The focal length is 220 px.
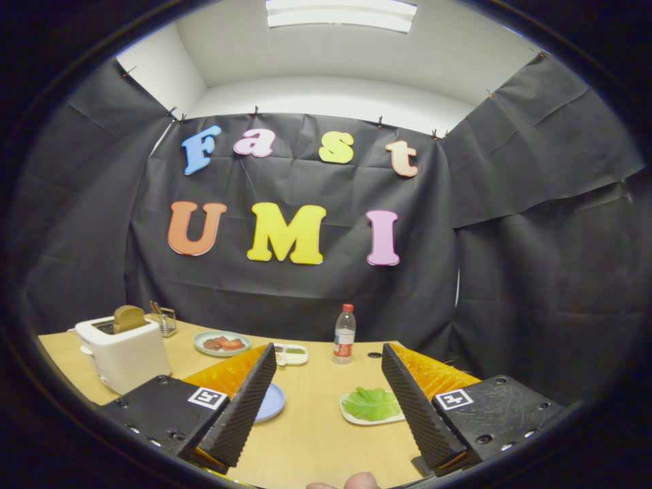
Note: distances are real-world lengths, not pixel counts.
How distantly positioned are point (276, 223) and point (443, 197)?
0.920 meters

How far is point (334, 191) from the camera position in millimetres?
1096

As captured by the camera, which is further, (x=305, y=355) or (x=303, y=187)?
(x=303, y=187)

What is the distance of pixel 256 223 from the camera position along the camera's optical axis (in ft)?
3.381

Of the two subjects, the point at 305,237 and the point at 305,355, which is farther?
the point at 305,237

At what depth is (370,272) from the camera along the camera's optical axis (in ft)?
3.393

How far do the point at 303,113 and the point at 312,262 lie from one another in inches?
42.91

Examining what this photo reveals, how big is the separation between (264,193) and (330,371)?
3.092ft

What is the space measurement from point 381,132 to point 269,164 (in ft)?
2.358

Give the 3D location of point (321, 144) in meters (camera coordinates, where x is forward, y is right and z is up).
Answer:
(1.125, -0.033, 0.654)

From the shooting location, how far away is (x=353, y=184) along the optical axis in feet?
3.641

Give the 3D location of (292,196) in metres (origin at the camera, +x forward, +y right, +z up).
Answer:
(1.068, -0.170, 0.275)

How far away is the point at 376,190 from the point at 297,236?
494 mm

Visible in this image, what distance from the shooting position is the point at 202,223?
0.991 meters

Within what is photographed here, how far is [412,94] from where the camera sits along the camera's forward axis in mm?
1282

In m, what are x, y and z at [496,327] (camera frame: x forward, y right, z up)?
(0.666, 0.738, -0.417)

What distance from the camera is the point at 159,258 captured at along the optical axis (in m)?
0.895

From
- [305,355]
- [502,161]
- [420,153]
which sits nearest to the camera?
[305,355]

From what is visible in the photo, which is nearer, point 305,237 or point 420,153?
point 305,237

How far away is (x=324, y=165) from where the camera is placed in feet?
3.643

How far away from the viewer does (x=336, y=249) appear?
3.435 feet

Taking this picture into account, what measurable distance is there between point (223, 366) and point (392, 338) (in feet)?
3.567

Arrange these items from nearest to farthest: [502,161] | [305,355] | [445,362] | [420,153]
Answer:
[305,355] → [502,161] → [445,362] → [420,153]
